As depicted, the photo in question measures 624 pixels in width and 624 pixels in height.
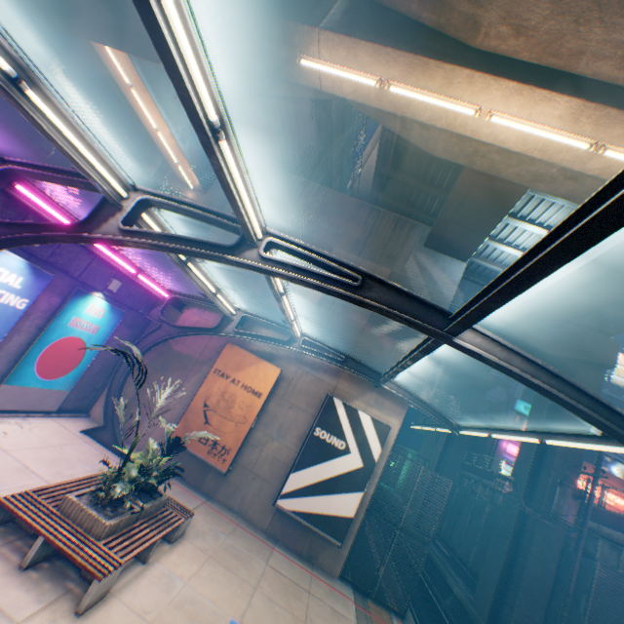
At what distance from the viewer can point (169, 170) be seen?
22.3m

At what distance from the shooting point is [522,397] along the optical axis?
3422 centimetres

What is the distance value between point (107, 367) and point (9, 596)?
9.47 m

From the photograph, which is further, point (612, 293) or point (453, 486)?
point (453, 486)

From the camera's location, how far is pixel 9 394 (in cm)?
977

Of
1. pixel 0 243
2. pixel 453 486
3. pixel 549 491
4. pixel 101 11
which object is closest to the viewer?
pixel 0 243

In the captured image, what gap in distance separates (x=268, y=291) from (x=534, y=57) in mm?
11566

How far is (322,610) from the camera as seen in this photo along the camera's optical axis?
8.87 meters

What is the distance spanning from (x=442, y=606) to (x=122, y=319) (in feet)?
73.3

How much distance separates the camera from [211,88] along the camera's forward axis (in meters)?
3.15

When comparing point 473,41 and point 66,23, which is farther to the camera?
point 66,23

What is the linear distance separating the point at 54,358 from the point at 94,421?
4026 mm

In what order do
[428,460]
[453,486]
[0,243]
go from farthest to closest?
1. [428,460]
2. [453,486]
3. [0,243]

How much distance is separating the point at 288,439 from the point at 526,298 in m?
12.8

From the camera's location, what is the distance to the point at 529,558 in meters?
14.5

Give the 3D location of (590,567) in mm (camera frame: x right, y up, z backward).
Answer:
(12330, -11337, -13820)

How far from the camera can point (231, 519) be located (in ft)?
37.0

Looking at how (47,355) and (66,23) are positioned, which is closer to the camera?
(47,355)

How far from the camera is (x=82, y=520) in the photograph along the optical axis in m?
6.34

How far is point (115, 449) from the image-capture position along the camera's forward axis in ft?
37.9

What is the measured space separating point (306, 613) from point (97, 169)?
1153 cm

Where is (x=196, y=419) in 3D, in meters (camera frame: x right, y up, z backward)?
(-4.57, -4.26, -12.34)

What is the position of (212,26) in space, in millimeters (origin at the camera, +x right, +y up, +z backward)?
(-2748, 7841, -8578)
